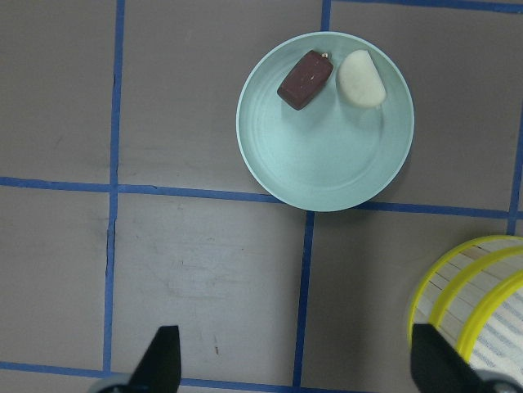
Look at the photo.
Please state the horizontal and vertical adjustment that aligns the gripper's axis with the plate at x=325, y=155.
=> right by 0.061 m, up by 0.076 m
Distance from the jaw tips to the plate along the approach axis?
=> 0.300 m
